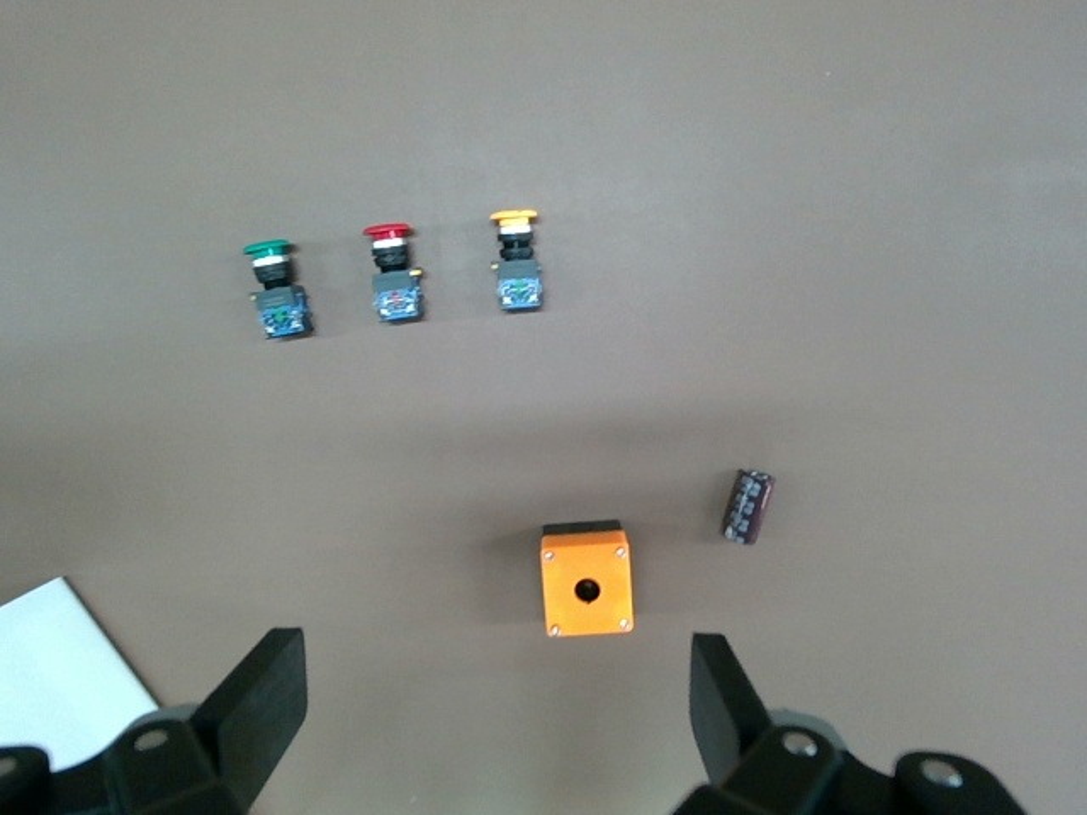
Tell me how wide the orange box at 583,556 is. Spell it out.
Seventy-five millimetres
